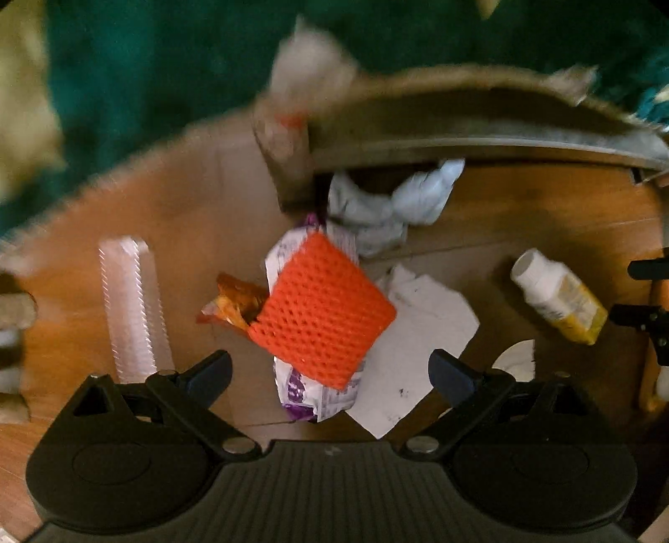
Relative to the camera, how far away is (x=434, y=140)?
20.0 centimetres

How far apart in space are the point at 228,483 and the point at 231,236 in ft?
0.885

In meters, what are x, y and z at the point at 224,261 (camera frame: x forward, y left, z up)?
(0.292, 0.102, 0.016)

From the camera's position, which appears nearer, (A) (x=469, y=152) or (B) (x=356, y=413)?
(A) (x=469, y=152)

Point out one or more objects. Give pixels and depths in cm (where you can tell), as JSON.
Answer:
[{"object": "clear ribbed plastic tube", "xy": [131, 309]}, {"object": "white-and-purple wrapper", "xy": [305, 394], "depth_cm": 25.0}, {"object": "orange foam mesh sleeve", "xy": [323, 309]}, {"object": "flat white paper sheet", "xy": [422, 334], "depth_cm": 29.2}, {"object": "brown box wall", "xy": [480, 137], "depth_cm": 20.3}]

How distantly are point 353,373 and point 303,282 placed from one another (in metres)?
0.086

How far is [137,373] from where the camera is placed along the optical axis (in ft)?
0.840

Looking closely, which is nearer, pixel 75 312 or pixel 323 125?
pixel 323 125

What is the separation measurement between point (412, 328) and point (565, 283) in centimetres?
17.1

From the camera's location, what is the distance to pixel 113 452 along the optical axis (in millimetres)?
46

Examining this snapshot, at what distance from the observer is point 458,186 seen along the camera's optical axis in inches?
11.98

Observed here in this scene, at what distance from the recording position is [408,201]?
27.2cm

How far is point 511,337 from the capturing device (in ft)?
0.970

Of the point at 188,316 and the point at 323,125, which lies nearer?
the point at 323,125

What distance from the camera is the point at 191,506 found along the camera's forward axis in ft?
0.128

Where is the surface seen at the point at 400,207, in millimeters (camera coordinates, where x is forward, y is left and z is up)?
(274, -64, 63)

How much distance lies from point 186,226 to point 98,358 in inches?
7.33

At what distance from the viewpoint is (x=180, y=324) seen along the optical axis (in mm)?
286
